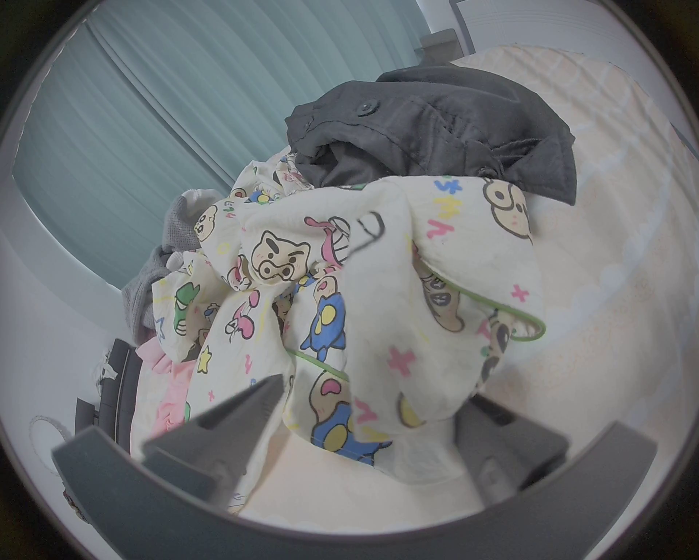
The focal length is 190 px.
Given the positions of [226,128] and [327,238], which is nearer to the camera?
[327,238]

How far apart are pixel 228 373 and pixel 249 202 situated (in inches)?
5.98

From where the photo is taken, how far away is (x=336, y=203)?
0.087 metres

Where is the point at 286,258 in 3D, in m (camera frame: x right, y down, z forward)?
(-0.048, -0.016, 0.138)

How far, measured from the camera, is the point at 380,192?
7.4cm

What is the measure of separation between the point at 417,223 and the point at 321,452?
0.129 m

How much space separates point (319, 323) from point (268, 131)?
129.7cm

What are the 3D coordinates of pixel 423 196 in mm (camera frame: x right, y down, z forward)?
(31, -35, 72)

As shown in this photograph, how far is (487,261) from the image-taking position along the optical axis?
0.206 ft

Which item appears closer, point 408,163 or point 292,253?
point 408,163

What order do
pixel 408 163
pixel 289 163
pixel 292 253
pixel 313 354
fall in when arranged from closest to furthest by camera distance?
pixel 408 163, pixel 313 354, pixel 292 253, pixel 289 163

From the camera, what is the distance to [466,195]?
67mm

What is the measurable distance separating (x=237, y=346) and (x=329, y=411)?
0.077 m

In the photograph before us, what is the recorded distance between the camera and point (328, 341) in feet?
0.332

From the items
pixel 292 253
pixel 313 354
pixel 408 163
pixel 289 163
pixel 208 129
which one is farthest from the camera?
pixel 208 129

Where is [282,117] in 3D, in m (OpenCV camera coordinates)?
(-0.398, -0.962, 0.868)

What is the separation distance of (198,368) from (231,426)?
100 millimetres

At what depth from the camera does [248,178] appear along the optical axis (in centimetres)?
20.4

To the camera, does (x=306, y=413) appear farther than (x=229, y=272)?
No

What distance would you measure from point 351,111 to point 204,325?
213 millimetres

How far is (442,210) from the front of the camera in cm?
7.0

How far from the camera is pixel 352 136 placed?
83 mm

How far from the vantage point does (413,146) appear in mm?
69
